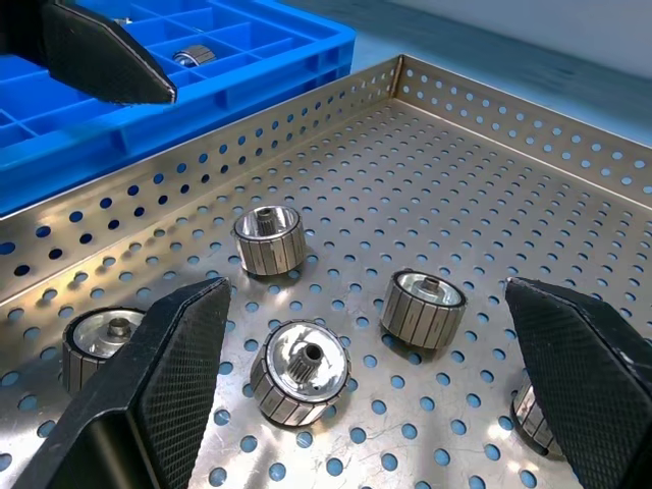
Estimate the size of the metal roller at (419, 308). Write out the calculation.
Real span ≈ 3.4 cm
Opposite edges: (385, 298), (459, 321)
Span in pixels = √((459 - 385)² + (321 - 298)²) = 77 px
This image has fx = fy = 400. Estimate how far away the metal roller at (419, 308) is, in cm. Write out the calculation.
Distance = focal length · real span / span in pixels = 400 · 3.4 / 77 = 17.7 cm
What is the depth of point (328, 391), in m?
0.149
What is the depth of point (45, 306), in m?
0.187
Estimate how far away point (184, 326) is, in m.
0.072
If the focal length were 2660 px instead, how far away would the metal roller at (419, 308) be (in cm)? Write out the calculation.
Distance = focal length · real span / span in pixels = 2660 · 3.4 / 77 = 117.5 cm
